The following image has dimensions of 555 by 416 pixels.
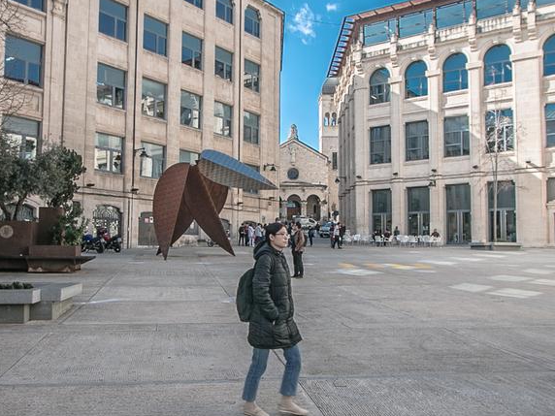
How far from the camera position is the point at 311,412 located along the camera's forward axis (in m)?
4.17

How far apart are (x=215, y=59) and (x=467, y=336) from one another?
1212 inches

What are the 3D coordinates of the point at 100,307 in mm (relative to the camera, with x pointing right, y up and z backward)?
(-3126, -1752, -8854)

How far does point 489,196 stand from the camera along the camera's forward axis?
1791 inches

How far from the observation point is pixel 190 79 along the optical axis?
108 ft

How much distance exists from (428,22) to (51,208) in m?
43.0

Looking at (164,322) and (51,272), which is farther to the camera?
(51,272)

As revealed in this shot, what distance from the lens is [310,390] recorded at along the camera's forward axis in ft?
15.6

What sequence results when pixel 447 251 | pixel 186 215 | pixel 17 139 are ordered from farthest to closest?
pixel 447 251 → pixel 17 139 → pixel 186 215

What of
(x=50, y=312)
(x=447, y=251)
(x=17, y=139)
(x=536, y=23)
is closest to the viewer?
(x=50, y=312)

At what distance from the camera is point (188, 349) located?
241 inches

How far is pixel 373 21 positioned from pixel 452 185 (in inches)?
712

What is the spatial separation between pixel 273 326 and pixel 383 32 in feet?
171

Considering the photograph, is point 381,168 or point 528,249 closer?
point 528,249

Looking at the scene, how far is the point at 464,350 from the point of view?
21.3 feet

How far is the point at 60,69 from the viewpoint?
1030 inches

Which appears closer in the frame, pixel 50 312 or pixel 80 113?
pixel 50 312

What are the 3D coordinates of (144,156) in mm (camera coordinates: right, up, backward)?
(-7944, 3033, -30069)

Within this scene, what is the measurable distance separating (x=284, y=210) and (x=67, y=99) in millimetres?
52544

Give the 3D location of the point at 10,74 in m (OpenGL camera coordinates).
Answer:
(-13.07, 6.53, -24.18)

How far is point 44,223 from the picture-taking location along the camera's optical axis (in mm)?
15577

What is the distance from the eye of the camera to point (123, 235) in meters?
28.9

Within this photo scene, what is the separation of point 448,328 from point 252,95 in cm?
3152
